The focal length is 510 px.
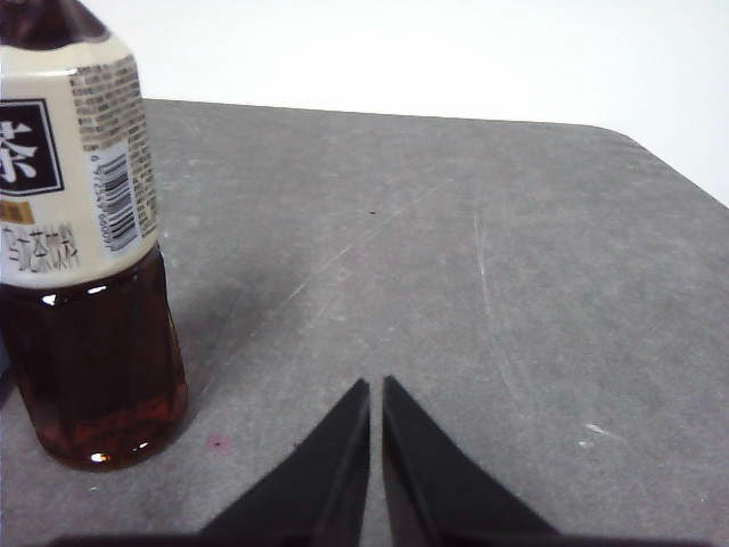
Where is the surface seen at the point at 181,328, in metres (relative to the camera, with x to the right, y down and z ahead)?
(-0.114, 0.034, 0.305)

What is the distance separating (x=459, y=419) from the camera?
0.878 feet

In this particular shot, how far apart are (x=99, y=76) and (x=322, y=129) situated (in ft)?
1.594

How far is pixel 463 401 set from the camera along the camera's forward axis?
0.914ft

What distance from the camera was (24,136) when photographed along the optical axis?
144 mm

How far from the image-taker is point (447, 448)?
0.087 meters

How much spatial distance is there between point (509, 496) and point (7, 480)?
231 mm

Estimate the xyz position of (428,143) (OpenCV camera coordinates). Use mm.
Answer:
(67, -156, 620)

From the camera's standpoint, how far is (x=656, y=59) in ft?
2.154

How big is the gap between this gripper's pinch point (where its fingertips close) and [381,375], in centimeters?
16.8

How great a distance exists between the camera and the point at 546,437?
0.264 meters

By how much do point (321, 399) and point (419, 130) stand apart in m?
0.466

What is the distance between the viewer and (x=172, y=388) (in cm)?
23.3

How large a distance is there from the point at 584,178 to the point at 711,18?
0.284 m

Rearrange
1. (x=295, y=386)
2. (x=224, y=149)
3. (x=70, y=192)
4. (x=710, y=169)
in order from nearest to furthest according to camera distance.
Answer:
(x=70, y=192) < (x=295, y=386) < (x=224, y=149) < (x=710, y=169)

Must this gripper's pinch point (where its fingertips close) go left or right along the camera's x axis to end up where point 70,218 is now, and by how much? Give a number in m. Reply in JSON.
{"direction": "left", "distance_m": 0.096}

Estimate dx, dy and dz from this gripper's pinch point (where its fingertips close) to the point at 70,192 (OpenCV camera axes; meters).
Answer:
(-0.094, -0.054, 0.034)

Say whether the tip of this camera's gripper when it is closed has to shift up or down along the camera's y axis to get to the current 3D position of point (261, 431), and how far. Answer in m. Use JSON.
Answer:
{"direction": "down", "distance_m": 0.048}

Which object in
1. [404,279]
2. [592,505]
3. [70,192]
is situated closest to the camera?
[70,192]

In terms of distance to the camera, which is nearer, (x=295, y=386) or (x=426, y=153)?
(x=295, y=386)

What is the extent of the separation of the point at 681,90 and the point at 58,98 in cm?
75.2

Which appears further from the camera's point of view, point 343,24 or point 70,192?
point 343,24

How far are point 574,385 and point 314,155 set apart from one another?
36.2 centimetres

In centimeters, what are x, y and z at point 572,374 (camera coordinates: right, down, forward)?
(11.7, 6.1, 30.4)

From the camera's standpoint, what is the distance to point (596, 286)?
385 mm

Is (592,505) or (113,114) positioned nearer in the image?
(113,114)

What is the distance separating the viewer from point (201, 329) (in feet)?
1.004
